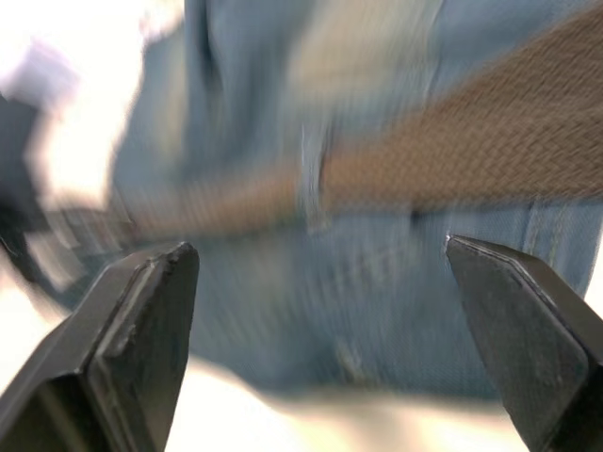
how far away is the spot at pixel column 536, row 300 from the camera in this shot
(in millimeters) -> It's roughly 67 millimeters from the lens.
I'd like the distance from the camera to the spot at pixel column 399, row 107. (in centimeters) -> The depth is 15.1 centimeters.
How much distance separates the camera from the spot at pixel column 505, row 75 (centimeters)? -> Maybe 11.2 centimeters.
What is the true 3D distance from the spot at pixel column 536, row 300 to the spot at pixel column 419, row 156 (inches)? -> I'd say 2.8 inches.
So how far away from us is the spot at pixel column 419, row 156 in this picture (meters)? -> About 0.127 meters.
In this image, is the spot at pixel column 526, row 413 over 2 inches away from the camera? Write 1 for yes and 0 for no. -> 1
